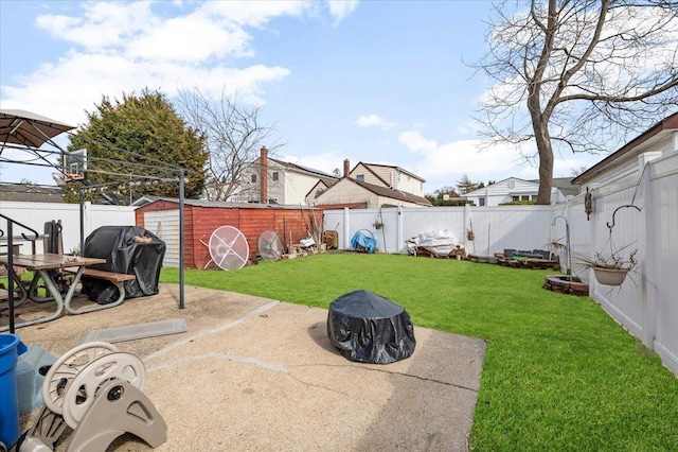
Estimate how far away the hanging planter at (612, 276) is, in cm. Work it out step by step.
Endpoints: (592, 269), (628, 271)
Physical span ≈ 40.2 cm
Span in the image = √((628 − 592)² + (271 − 269)²) = 36 px
Focal length ≈ 320 px
Depth = focal length × physical span / span in the image = 320 × 40.2 / 36 = 357.3 cm
